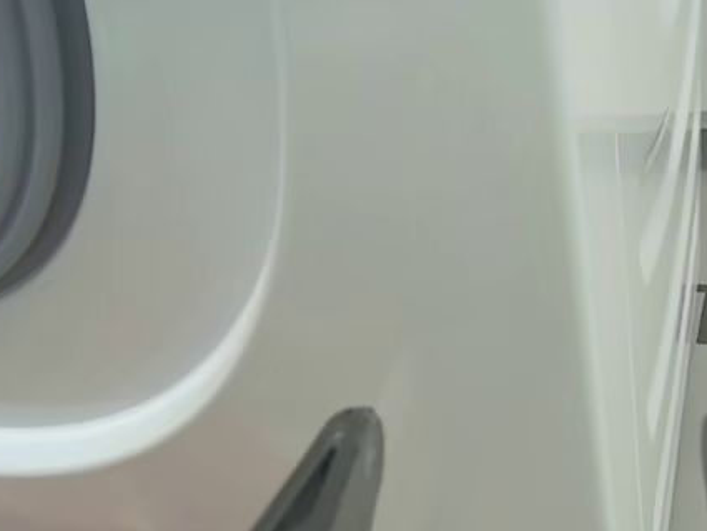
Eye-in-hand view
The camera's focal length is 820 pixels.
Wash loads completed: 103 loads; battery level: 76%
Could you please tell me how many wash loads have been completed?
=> 103 loads have been completed.
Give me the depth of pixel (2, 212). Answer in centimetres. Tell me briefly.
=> Estimated at 31.7 cm.
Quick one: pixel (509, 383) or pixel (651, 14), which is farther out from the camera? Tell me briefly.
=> Pixel (651, 14) is farther.
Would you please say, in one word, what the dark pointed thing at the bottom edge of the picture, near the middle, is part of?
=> Gripper
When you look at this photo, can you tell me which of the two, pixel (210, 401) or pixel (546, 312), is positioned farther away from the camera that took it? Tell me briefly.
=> That's pixel (210, 401).
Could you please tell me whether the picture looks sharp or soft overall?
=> Soft and slightly blurry
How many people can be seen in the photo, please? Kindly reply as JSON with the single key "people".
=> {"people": 0}
